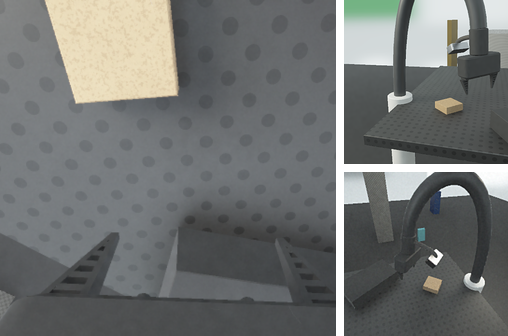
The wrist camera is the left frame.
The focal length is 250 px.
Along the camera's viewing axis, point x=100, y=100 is 160 mm out.
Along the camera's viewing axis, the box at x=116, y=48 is 145 mm out.
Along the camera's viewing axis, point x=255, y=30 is 153 mm out.
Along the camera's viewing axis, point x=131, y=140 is 197 mm out.
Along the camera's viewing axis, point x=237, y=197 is 216 mm out.
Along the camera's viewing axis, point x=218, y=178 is 208 mm out.
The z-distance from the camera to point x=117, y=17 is 137 mm.
